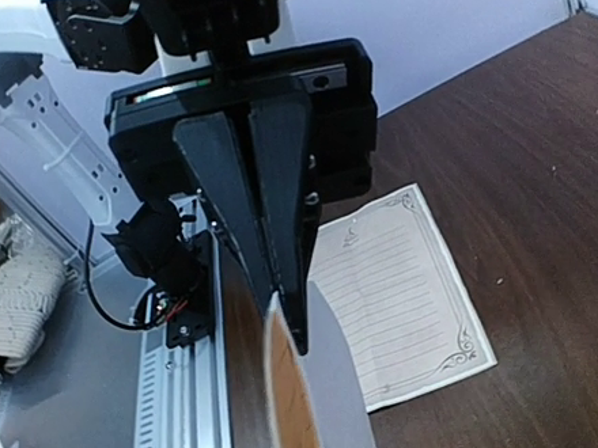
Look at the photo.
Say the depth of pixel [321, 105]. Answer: About 17.8 centimetres
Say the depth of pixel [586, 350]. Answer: About 29.9 centimetres
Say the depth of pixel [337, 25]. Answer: About 64.3 centimetres
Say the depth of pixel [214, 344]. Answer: About 51.1 centimetres
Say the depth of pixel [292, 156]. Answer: About 14.3 centimetres
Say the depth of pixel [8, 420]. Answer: About 60.2 centimetres
